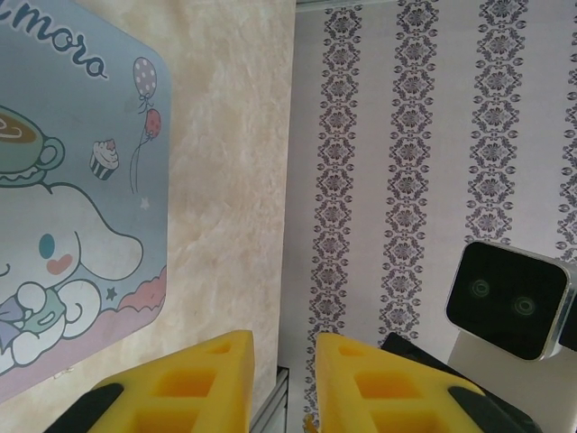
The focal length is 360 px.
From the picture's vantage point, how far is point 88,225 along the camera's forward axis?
0.132 meters

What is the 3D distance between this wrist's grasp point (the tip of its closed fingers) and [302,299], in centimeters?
61.7

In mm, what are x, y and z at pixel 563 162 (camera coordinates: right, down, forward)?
(452, -91, 563)

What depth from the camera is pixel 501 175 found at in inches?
23.25

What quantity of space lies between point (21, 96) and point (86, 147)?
26 millimetres

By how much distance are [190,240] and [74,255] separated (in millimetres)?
212

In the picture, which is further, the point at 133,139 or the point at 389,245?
the point at 389,245

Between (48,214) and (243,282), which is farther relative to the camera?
(243,282)

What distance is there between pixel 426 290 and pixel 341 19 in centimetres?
52.9

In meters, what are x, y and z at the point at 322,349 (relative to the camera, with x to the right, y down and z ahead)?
(0.009, 0.030, 0.081)

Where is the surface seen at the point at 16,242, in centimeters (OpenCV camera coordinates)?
(-8.1, 0.7, 10.6)

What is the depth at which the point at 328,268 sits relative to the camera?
681 millimetres

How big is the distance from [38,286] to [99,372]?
0.155 m

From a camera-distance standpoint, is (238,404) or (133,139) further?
(133,139)

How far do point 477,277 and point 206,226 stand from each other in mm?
266

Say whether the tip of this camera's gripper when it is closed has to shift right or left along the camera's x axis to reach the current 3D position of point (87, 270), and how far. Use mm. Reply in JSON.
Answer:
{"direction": "left", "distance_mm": 74}

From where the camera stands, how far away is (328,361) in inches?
2.93

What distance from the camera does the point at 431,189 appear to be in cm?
62.5

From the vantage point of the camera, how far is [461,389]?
0.063m

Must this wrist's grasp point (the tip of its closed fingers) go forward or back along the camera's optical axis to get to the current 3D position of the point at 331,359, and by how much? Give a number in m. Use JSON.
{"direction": "back", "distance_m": 0.020}

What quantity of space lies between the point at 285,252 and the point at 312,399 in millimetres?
292

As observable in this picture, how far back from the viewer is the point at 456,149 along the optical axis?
0.612 m

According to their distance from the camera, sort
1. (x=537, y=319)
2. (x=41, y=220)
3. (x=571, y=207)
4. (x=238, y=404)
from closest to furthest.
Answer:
(x=238, y=404) → (x=41, y=220) → (x=537, y=319) → (x=571, y=207)

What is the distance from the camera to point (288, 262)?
2.309ft

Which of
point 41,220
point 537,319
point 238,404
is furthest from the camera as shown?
point 537,319

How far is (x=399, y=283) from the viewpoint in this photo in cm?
64.3

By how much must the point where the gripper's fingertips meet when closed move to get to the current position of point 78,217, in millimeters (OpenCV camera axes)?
(-74, -35, 33)
